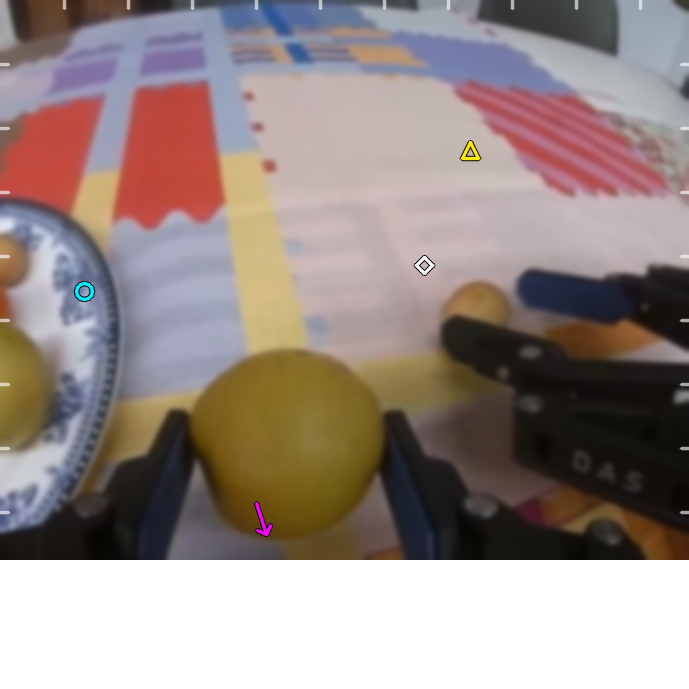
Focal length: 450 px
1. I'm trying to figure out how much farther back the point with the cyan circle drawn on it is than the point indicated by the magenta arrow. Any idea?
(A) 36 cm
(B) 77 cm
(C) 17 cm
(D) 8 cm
(D)
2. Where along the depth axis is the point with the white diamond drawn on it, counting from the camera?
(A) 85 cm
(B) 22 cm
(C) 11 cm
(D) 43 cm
(B)
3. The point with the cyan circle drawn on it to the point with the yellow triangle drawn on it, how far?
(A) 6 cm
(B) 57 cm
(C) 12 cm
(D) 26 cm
(D)
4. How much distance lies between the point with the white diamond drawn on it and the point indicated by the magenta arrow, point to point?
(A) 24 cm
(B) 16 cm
(B)
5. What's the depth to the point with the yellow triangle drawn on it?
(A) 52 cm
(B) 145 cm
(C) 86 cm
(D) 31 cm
(D)
